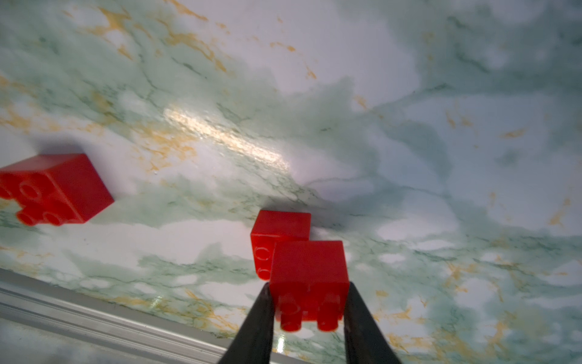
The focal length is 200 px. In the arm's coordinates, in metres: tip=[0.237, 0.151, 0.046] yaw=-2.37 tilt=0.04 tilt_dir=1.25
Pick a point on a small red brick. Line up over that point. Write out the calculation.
Small red brick: pixel (309, 274)
Spot straight below the gripper: (303, 294)
Error right in the picture ≈ 0.003 m
Error up in the picture ≈ 0.018 m
Picture right, in the arm's axes = (cos(yaw), sin(yaw)) = (cos(-2.37), sin(-2.37)) = (-0.717, -0.697)
Picture up, in the arm's axes = (-sin(yaw), cos(yaw)) = (0.697, -0.717)
Move = error right × picture right + error up × picture up = 0.003 × (-0.717, -0.697) + 0.018 × (0.697, -0.717) = (0.010, -0.015) m
Goal = tip + move = (0.237, 0.151) + (0.010, -0.015) = (0.247, 0.136) m
Length of the move = √(0.010² + (-0.015)²) = 0.018 m
Lined up already (within 0.02 m)? 0.018 < 0.02, so yes
